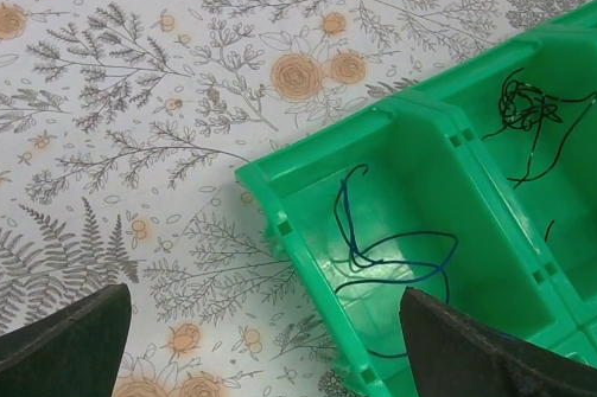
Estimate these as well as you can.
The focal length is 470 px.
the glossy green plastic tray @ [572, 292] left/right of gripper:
right
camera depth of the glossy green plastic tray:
256 mm
